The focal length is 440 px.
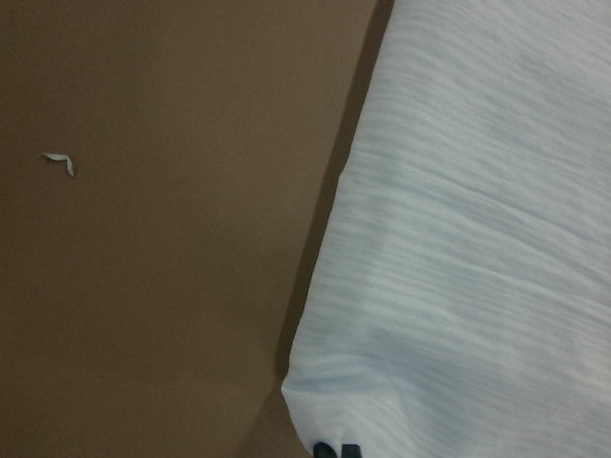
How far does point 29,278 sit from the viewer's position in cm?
17.1

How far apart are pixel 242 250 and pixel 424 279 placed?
76 millimetres

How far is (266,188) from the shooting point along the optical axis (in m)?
0.18

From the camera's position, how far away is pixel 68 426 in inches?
6.74

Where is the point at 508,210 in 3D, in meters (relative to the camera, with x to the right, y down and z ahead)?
(0.088, -0.009, 0.193)

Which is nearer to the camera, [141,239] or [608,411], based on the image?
[141,239]

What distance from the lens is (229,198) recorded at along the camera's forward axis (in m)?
0.18

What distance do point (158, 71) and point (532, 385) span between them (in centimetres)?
20.6

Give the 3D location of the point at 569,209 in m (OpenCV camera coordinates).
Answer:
(0.118, -0.010, 0.198)

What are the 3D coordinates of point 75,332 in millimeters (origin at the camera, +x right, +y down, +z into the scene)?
(-89, 39, 172)

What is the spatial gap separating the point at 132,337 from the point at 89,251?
38mm

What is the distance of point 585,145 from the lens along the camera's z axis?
20.0 centimetres

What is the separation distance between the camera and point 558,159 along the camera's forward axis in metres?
0.20

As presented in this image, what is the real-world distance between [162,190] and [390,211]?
0.303ft

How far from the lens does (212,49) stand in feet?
0.60

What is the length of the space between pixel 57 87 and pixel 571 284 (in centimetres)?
23.1

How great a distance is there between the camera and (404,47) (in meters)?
0.19

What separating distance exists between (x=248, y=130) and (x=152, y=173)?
4.2cm

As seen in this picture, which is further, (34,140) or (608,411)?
(608,411)

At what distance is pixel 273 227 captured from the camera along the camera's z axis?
0.602ft
